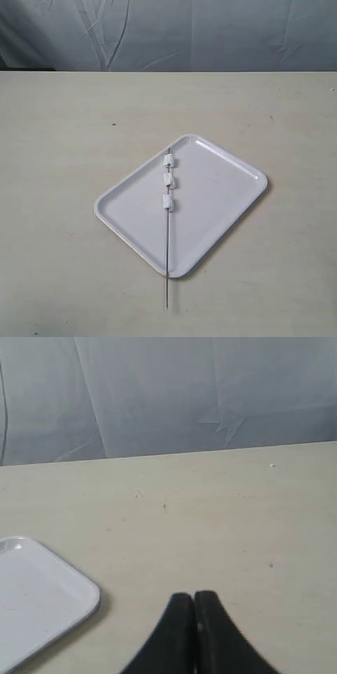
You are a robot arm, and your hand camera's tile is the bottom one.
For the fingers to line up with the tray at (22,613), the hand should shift 15.9 cm left.
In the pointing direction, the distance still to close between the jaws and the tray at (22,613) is 22.7 cm.
